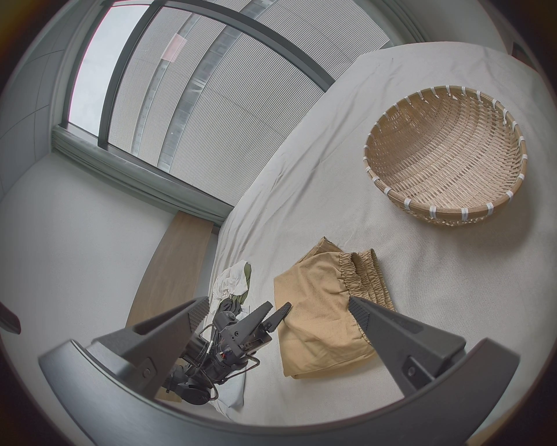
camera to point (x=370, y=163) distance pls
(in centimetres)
Around 23.5cm.
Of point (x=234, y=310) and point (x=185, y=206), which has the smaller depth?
Point (x=234, y=310) is closer.
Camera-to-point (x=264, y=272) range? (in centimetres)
51.0cm, roughly.
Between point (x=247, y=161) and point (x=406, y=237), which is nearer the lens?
Should be point (x=406, y=237).
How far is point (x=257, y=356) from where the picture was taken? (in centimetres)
35.2cm.
